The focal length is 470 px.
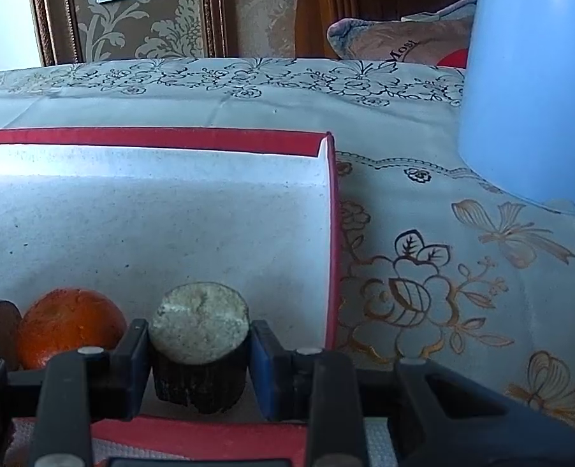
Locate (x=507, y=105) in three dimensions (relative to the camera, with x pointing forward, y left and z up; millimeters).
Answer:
(282, -148, 81)

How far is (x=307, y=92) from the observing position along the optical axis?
440 millimetres

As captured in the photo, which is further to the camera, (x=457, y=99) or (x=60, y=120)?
(x=457, y=99)

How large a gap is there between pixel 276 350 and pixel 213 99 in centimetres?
35.3

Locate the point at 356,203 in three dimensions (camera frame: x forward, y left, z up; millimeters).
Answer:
(281, -41, 17)

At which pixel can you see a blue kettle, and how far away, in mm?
(558,28), 238 mm

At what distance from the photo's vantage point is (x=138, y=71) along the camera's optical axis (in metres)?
0.52

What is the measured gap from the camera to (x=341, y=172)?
1.014ft

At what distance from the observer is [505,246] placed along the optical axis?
246 mm

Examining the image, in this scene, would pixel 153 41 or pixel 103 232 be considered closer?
pixel 103 232

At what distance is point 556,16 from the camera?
23.5 cm

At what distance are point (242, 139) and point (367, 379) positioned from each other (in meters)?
0.21

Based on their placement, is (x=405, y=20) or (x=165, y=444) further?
(x=405, y=20)

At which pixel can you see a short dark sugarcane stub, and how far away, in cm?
(201, 350), 12.5 cm

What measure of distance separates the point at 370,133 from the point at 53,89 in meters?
0.36

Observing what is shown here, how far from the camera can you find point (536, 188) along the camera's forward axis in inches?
11.24

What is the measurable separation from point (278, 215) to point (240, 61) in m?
0.34

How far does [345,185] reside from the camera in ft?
0.97

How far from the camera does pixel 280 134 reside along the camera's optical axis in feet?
0.91
